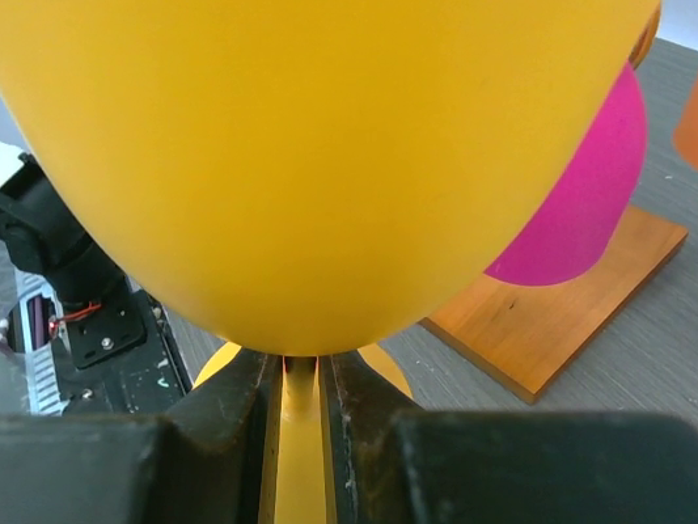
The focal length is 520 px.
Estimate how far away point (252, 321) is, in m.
0.084
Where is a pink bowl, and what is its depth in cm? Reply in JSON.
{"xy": [563, 241], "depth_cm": 22.5}
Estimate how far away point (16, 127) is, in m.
0.703
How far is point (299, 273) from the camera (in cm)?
7.1
